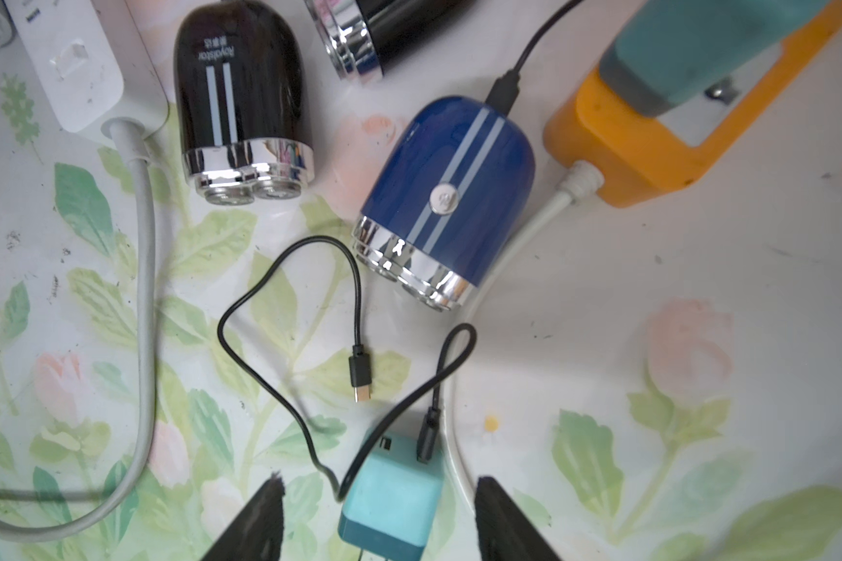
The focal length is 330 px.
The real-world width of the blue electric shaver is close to 0.053 m.
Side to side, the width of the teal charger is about 0.037 m.
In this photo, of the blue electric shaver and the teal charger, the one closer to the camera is the blue electric shaver.
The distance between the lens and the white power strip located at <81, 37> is 0.144 m.
